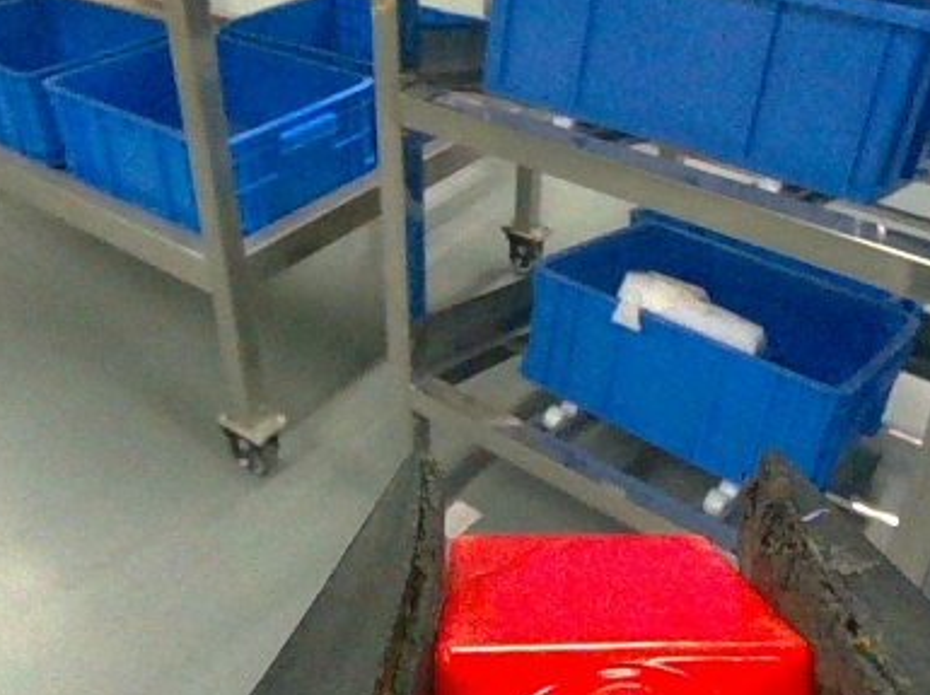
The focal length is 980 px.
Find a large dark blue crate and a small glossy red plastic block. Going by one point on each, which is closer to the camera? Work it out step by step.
Large dark blue crate: at (713, 404), depth ~ 115.3 cm
Small glossy red plastic block: at (622, 686), depth ~ 7.8 cm
Compare the depths: 7.8 < 115.3
Closer: small glossy red plastic block
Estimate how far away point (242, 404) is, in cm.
146.6
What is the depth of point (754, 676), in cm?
8.0
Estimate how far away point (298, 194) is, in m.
1.464
